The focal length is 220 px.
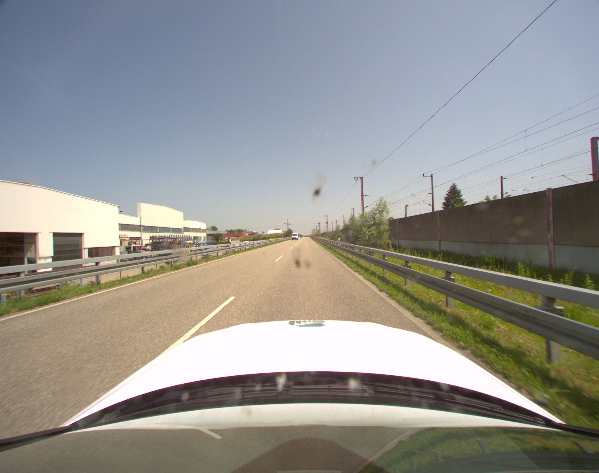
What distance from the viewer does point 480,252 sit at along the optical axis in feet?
41.9

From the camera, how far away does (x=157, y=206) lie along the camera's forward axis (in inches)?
2288

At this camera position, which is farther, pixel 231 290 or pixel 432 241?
pixel 432 241

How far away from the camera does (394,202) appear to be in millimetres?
38820

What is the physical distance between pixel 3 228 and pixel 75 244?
563 inches

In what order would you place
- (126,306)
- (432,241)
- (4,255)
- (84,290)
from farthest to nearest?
(4,255), (432,241), (84,290), (126,306)

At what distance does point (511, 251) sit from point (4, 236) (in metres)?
41.6

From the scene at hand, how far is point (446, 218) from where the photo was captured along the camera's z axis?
623 inches

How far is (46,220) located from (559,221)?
3941 cm

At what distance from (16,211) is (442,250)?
119ft

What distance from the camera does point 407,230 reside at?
72.1 ft

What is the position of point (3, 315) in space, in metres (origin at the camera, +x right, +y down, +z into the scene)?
(-5.90, 1.55, 4.40)

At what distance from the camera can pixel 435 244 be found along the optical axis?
17.2m

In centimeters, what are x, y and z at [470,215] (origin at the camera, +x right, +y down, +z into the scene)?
(1000, -117, 1341)

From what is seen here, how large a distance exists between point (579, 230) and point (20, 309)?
1634 cm

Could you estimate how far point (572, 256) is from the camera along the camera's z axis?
8.32 metres

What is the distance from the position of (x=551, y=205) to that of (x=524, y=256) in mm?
2432

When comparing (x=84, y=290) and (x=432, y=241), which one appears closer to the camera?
(x=84, y=290)

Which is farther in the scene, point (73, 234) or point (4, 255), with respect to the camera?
point (73, 234)

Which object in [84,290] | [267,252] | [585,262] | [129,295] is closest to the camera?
[129,295]

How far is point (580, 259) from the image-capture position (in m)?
8.10

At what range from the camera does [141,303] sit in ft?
16.7

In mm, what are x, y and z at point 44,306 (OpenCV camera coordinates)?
(-5598, 1526, 4832)
